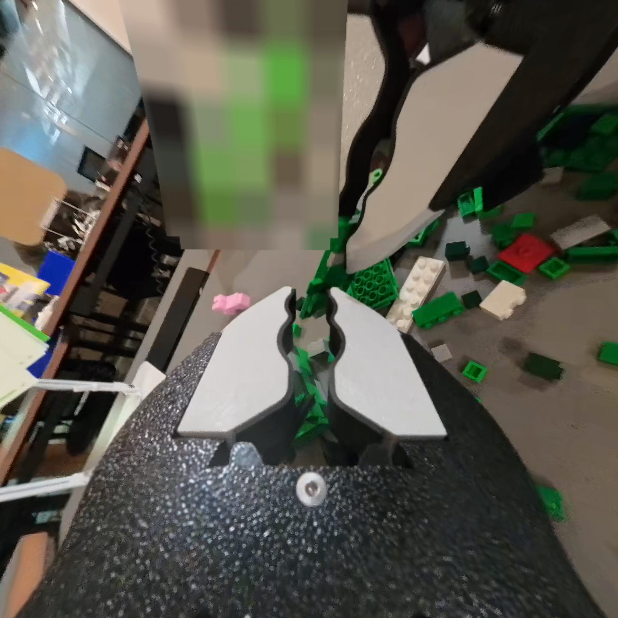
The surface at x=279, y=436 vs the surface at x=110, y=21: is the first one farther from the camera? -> no
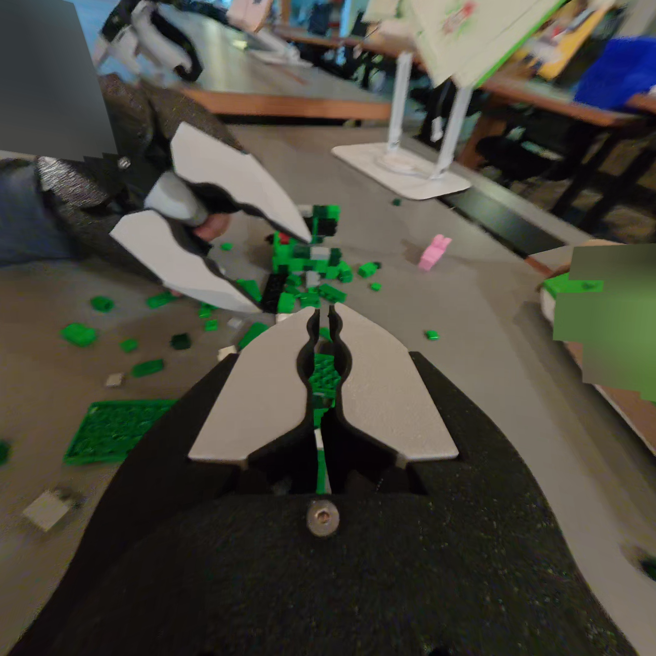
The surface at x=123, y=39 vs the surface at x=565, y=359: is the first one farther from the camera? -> yes
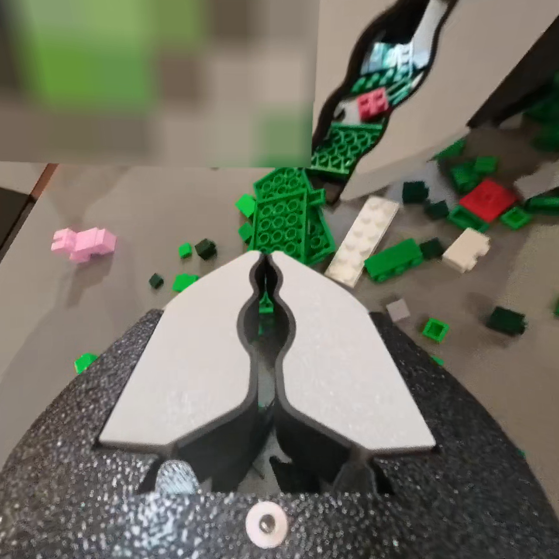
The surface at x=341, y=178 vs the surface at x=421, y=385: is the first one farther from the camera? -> yes
